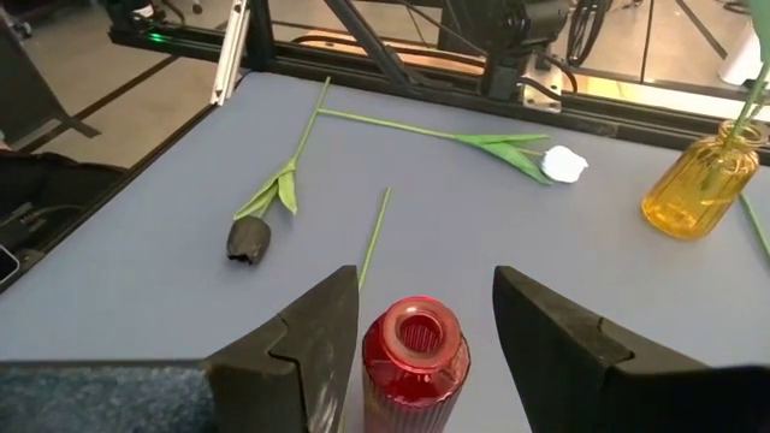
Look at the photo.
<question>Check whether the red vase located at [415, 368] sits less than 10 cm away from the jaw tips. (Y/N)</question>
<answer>Y</answer>
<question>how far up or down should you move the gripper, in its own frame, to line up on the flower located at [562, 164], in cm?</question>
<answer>3.8 cm down</answer>
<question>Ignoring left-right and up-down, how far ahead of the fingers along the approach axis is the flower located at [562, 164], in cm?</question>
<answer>approx. 33.0 cm</answer>
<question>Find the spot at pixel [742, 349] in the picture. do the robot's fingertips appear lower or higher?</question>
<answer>higher</answer>
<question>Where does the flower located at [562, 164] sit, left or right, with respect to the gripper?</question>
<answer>right</answer>
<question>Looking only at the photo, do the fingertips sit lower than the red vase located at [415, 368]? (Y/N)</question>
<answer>N</answer>
